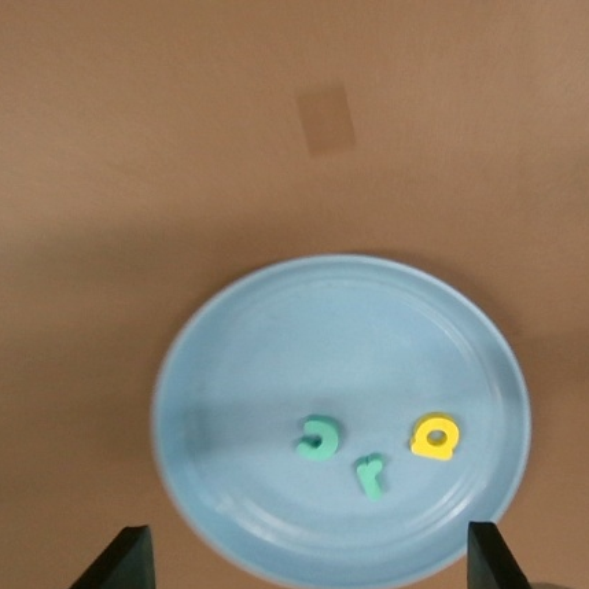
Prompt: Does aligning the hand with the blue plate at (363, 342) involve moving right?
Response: yes

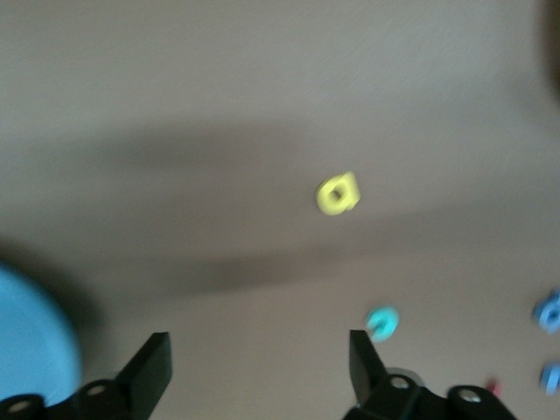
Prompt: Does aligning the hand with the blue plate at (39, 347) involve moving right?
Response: no

